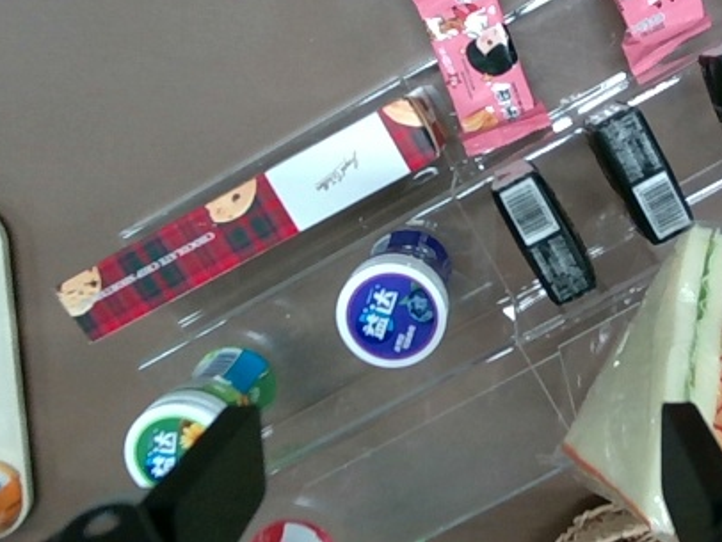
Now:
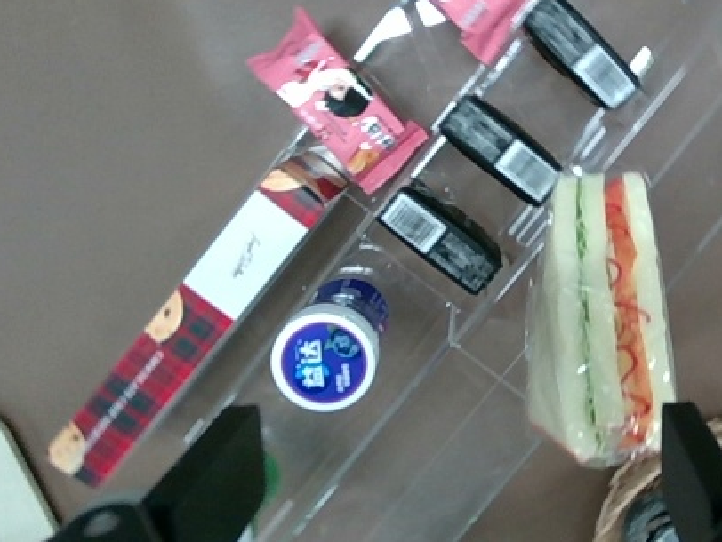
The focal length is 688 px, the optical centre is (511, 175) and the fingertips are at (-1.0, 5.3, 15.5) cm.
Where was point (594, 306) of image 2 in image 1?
[701, 373]
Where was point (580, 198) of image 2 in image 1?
[710, 255]
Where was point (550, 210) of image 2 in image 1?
[673, 254]
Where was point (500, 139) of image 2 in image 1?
[649, 164]
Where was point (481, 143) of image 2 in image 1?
[628, 159]
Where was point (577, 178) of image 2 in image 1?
[709, 233]
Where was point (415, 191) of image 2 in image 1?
[542, 180]
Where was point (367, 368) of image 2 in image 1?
[432, 339]
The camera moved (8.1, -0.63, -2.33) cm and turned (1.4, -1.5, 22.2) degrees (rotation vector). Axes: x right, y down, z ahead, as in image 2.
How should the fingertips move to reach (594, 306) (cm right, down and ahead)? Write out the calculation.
Match in image 1: (701, 373)
Lens distortion: small
Without the rotation = (701, 373) rotated by (-1.4, 1.5, -22.2) degrees = (786, 301)
Disparity in x = 786 − 594 = 192 px
Pixels from centre = 786 − 511 = 275 px
Depth = (focal length × move right − pixels from centre × move ahead) ÷ disparity = (688 × 8.1 − 275 × (-2.33)) ÷ 192 = (5572.8 − (-640.75)) ÷ 192 = 6213.55 ÷ 192 = 32.4 cm
Right of the camera = (x − centre x) × depth ÷ focal length = (594 − 511) × 32.4 ÷ 688 = 3.9 cm
Down from the camera = (y − centre y) × depth ÷ focal length = (306 − 175) × 32.4 ÷ 688 = 6.2 cm
From the fingertips = (right, down, depth) − fingertips = (3.9, 6.2, 32.4) − (-1.0, 5.3, 15.5) = (4.9, 0.9, 16.9) cm
Would the fingertips close on that exact spot? no
